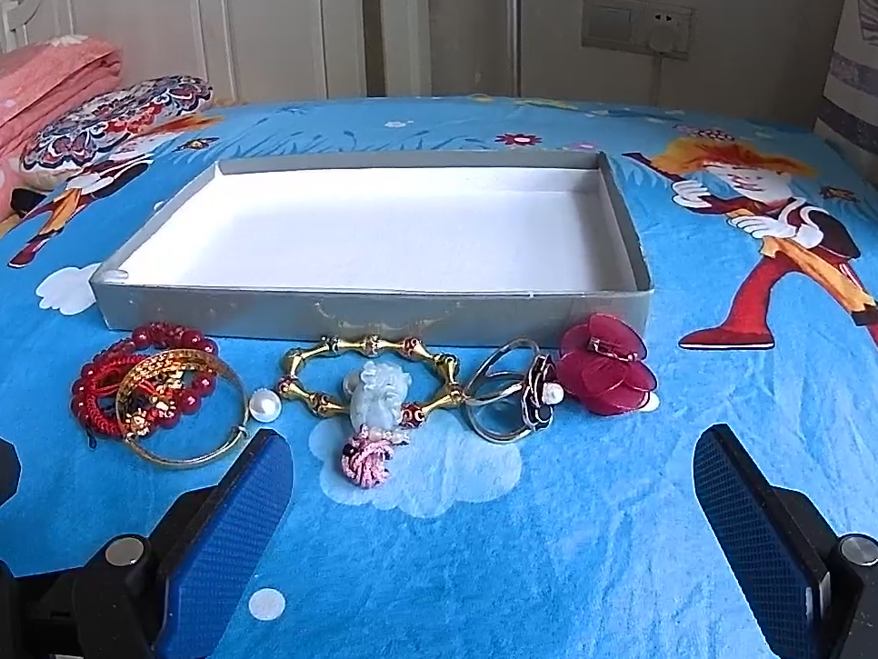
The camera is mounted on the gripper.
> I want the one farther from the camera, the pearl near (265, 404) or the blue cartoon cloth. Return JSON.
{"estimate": "pearl"}
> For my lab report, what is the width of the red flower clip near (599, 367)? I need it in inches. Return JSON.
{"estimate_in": 1.8}
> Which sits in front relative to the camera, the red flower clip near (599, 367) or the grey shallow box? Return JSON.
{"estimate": "red flower clip"}
